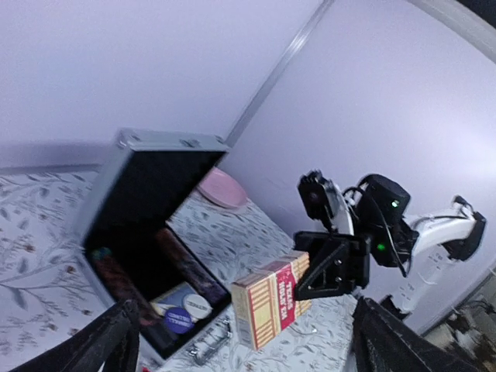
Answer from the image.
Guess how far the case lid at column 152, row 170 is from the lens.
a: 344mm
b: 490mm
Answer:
a: 344mm
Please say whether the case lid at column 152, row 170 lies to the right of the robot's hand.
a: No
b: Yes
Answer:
a: No
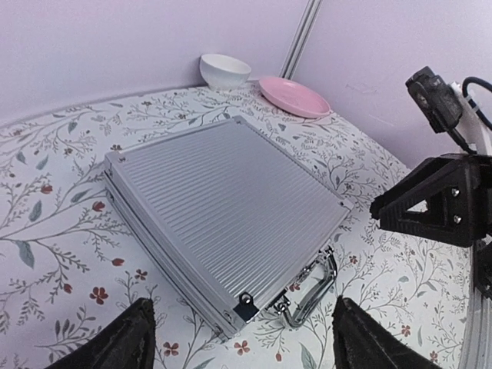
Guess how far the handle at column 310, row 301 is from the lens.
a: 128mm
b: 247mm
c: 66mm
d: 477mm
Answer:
b: 247mm
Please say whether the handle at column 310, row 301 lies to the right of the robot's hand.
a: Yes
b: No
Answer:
a: Yes
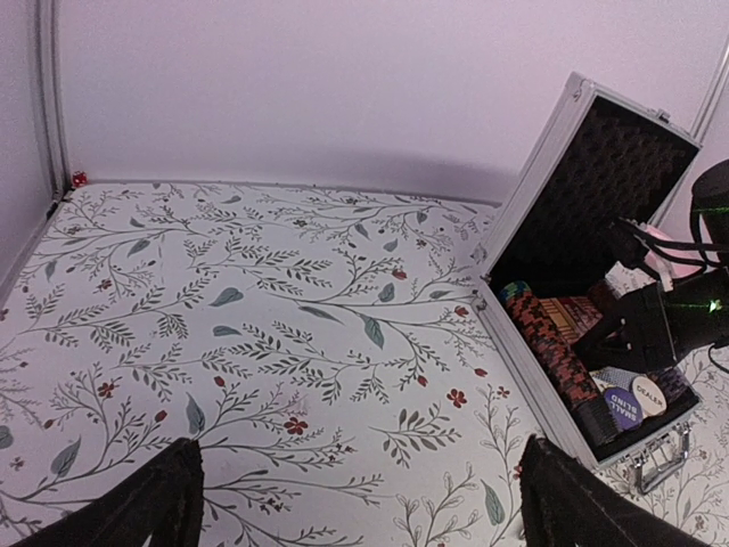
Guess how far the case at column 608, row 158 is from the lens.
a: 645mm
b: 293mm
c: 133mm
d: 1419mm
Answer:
b: 293mm
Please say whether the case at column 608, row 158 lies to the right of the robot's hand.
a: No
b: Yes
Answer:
b: Yes
